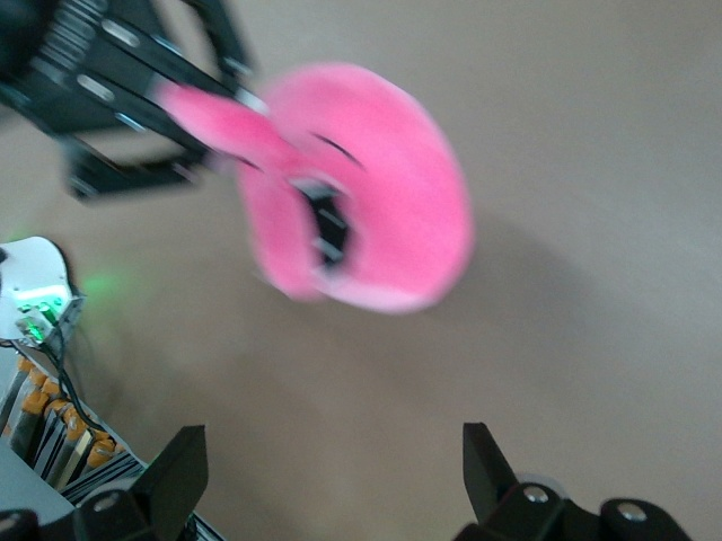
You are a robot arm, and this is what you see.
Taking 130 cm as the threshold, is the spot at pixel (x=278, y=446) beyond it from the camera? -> No
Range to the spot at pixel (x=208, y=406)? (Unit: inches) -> The camera is 30 in from the spot at pixel (x=208, y=406).
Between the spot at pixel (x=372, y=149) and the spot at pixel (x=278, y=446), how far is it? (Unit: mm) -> Around 632 mm, point to point.
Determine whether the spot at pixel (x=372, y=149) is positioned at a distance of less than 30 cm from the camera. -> Yes
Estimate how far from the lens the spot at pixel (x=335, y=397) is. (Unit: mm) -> It's about 677 mm away.
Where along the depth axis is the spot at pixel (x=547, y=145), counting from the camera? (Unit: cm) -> Around 54 cm.
